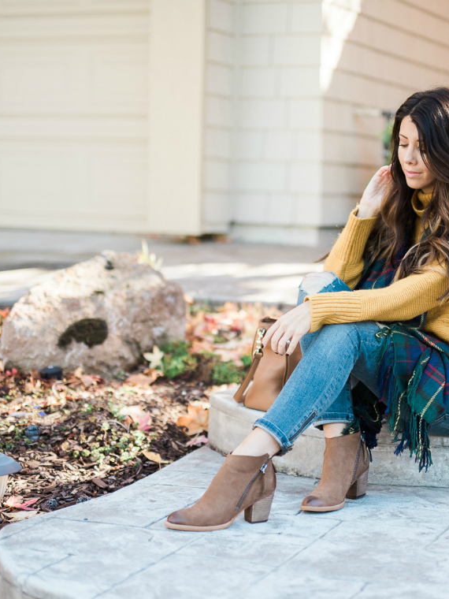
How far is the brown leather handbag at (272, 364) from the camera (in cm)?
267.0
